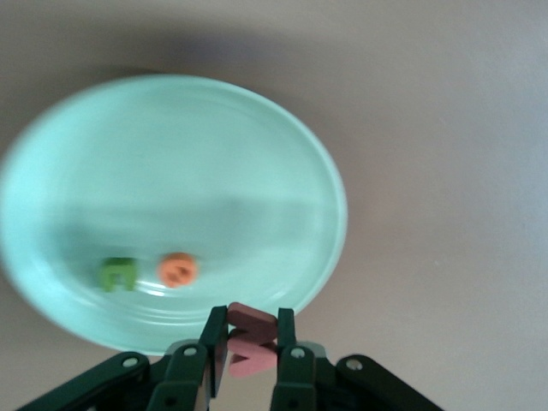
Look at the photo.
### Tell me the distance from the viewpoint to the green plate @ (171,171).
7.9 inches.

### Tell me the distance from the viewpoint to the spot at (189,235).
8.9 inches.

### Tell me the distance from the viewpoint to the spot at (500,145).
9.7 inches.

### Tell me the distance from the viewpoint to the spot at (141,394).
4.1 inches.

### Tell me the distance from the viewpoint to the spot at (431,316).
13.0 inches.

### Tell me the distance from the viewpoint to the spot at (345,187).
9.3 inches.

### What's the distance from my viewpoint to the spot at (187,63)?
7.0 inches.

